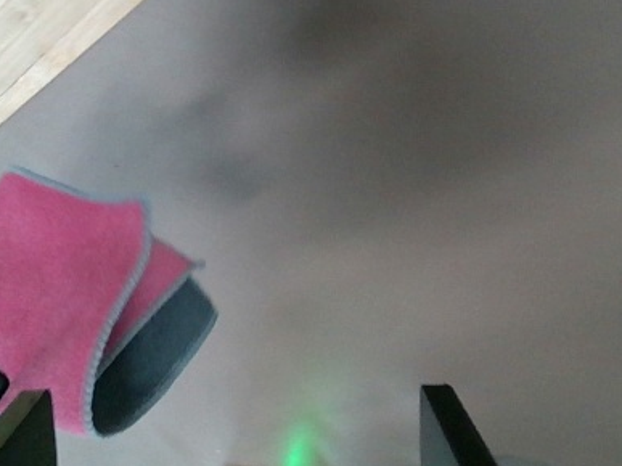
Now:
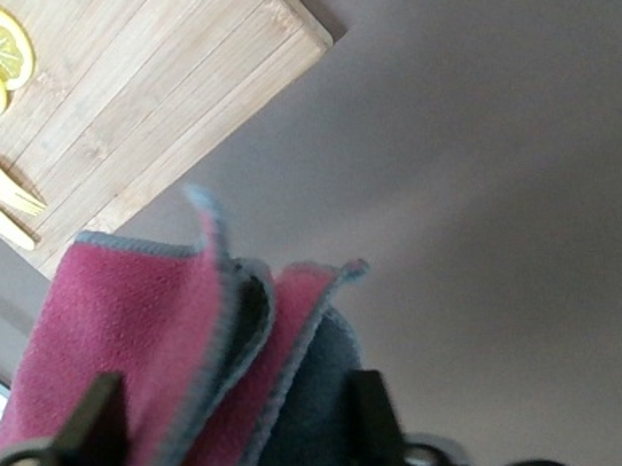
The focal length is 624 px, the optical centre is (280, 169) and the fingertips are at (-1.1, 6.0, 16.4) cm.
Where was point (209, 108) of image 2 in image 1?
out of view
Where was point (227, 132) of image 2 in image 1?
[137, 0]
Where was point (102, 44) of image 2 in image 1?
out of view
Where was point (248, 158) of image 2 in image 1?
[156, 24]
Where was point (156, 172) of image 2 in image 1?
[77, 35]
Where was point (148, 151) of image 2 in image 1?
[70, 15]
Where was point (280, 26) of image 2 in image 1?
out of view
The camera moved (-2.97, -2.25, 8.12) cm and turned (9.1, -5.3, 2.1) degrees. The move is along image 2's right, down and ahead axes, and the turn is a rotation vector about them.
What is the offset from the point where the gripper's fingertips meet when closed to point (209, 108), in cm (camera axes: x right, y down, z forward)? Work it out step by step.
Same point in image 1: out of view, so can't triangulate
Depth by eye ≈ 36.6 cm
Right of the camera = (x - centre x) * depth / focal length = (209 - 280) * 36.6 / 624 = -4.2 cm
Down from the camera = (y - centre y) * depth / focal length = (108 - 169) * 36.6 / 624 = -3.6 cm
Offset = (right, down, depth) - fingertips = (-4.2, -3.6, 36.6) - (-1.1, 6.0, 16.4) = (-3.1, -9.6, 20.2) cm
Between the fingers? no
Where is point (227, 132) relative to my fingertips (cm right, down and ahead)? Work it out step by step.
Same point in image 1: (137, 0)
Lens distortion: small
Without the rotation = (137, 0) rotated by (-9.1, 5.3, -2.1) degrees = (196, 109)
Parallax in x = 196 - 227 = -31 px
Pixels from centre = 196 - 280 = -84 px
Depth = (focal length * move right - pixels from centre * move ahead) / parallax = (624 * (-2.97) - (-84) * 8.12) / (-31) = (-1853.28 - (-682.08)) / (-31) = -1171.2 / (-31) = 37.8 cm
Right of the camera = (x - centre x) * depth / focal length = (227 - 280) * 37.8 / 624 = -3.2 cm
Down from the camera = (y - centre y) * depth / focal length = (132 - 169) * 37.8 / 624 = -2.2 cm
Offset = (right, down, depth) - fingertips = (-3.2, -2.2, 37.8) - (-1.1, 6.0, 16.4) = (-2.1, -8.2, 21.4) cm
Between the fingers? no
